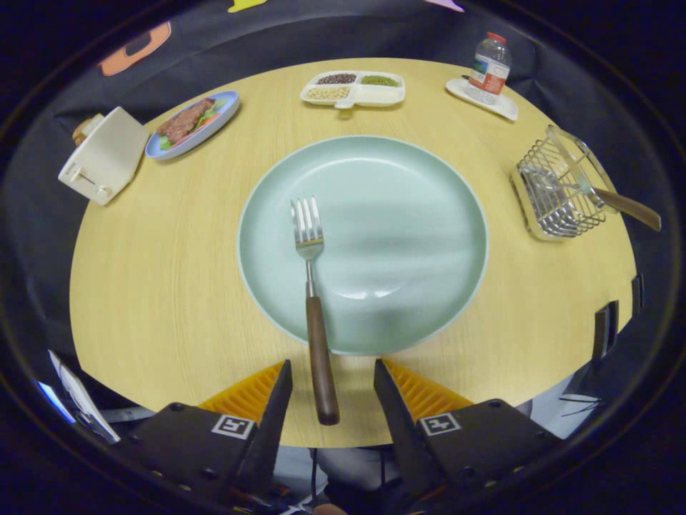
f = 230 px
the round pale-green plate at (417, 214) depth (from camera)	184 mm.
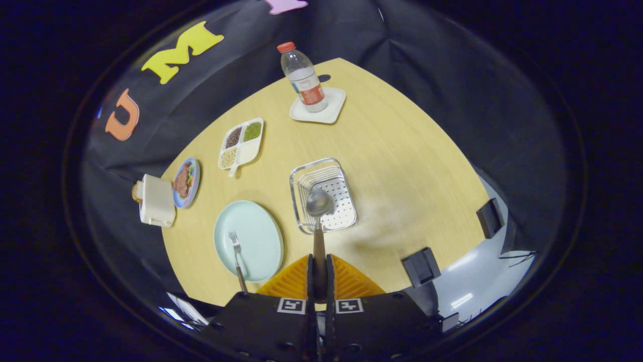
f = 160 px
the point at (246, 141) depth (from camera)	384 mm.
